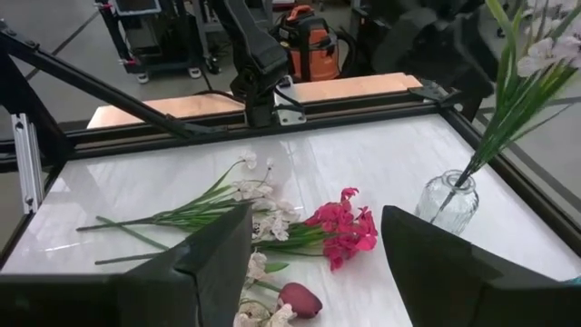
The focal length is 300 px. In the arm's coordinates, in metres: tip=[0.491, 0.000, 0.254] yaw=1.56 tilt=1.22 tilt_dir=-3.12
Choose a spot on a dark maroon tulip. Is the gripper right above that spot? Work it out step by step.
Dark maroon tulip: at (295, 295)
Where the gripper would land: below the picture
Offset right in the picture ≈ -0.026 m
Offset up in the picture ≈ 0.073 m
Picture right, in the arm's axes = (cos(yaw), sin(yaw)) = (cos(1.56), sin(1.56)) = (0.011, 1.000)
Picture up, in the arm's axes = (-sin(yaw), cos(yaw)) = (-1.000, 0.011)
Move = offset right * picture right + offset up * picture up = -0.026 * (0.011, 1.000) + 0.073 * (-1.000, 0.011) = (-0.073, -0.025) m
Goal = tip + move = (0.491, 0.000) + (-0.073, -0.025) = (0.418, -0.025) m
Distance to move = sqrt((-0.073)^2 + (-0.025)^2) = 0.077 m
Lined up (within 0.02 m)? 0.077 >= 0.02, so no
